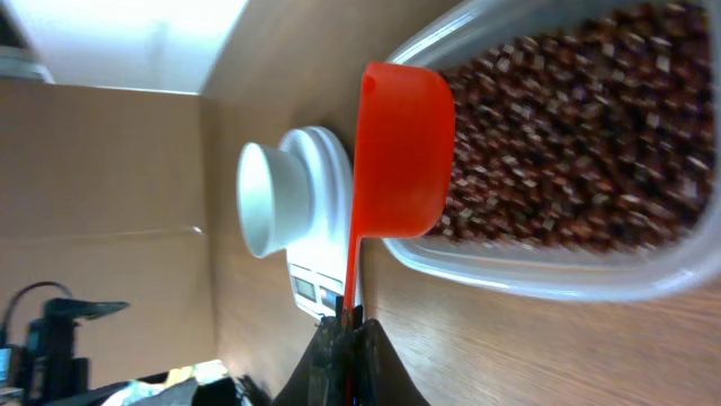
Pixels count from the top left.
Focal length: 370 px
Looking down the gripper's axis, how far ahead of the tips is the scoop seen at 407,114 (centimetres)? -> 2.9 cm along the approach axis.
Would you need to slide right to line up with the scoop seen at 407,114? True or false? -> True
